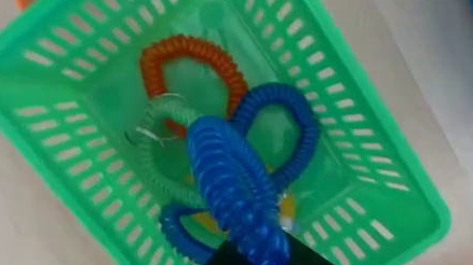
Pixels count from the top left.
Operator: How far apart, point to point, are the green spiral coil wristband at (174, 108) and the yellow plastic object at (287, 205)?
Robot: About 74 mm.
